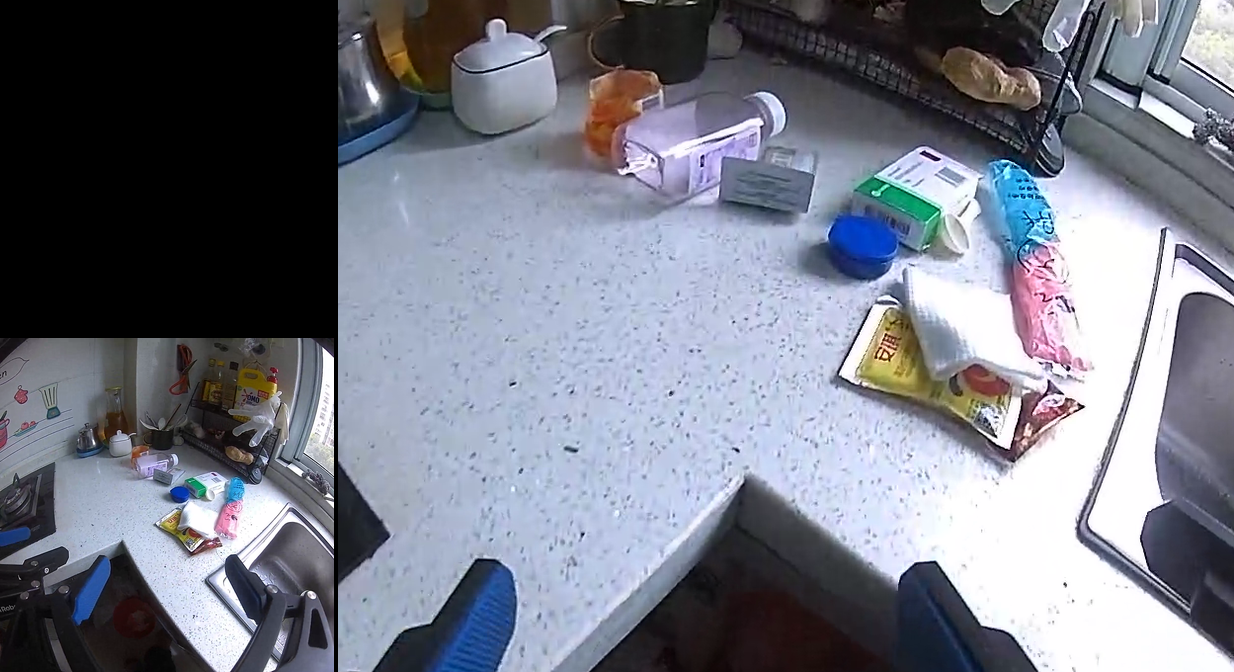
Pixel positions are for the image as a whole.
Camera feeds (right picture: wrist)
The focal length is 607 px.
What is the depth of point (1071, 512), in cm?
27.6
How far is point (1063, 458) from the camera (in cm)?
29.7
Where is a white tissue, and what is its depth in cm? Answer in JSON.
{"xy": [965, 334], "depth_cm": 31.0}
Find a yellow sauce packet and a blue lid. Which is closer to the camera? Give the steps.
Yellow sauce packet: pixel (931, 374), depth ≈ 31.0 cm
Blue lid: pixel (863, 245), depth ≈ 36.5 cm
Compare the depths: 31.0 < 36.5
Closer to the camera: yellow sauce packet
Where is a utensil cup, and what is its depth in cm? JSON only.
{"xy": [664, 28], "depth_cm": 49.7}
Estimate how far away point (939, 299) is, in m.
0.348
